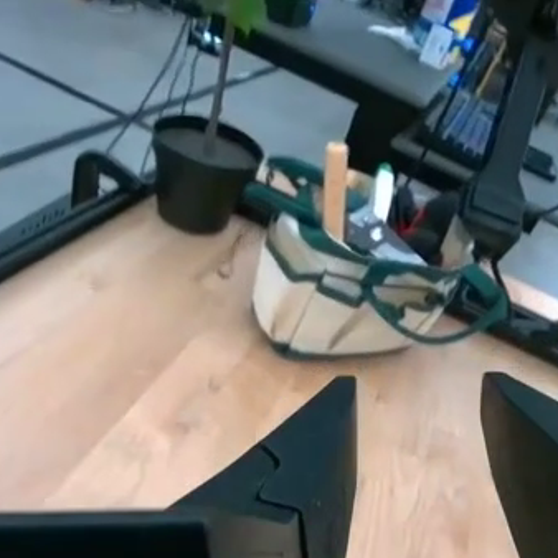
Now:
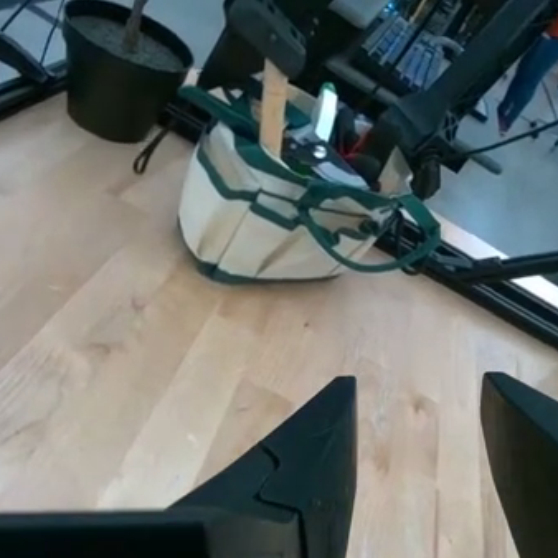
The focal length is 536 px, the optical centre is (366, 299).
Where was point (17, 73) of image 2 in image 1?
[116, 184]
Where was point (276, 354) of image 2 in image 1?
hidden
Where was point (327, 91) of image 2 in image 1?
[383, 171]
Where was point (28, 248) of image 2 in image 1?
[120, 336]
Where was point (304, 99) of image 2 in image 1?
[363, 182]
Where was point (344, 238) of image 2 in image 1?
[409, 312]
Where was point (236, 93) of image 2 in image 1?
[302, 182]
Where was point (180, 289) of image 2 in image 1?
[254, 369]
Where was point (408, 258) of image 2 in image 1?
[479, 325]
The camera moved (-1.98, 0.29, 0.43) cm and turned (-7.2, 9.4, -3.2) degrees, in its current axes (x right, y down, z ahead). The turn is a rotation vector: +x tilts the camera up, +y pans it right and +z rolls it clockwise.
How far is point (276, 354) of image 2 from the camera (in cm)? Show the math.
Match in image 1: hidden, so can't triangulate
Depth: about 46.4 cm
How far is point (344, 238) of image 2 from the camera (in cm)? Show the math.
Match in image 1: (409, 312)
Lens distortion: small
With the camera's turn undone = (409, 312) rotated by (7.2, -9.4, 3.2) degrees = (322, 244)
Disparity in x = 322 - 344 = -22 px
Pixels from centre = 322 - 366 = -44 px
Depth = (focal length * move right - pixels from centre * move ahead) / disparity = (536 * (-1.98) - (-44) * 0.43) / (-22) = (-1061.28 - (-18.92)) / (-22) = -1042.36 / (-22) = 47.4 cm
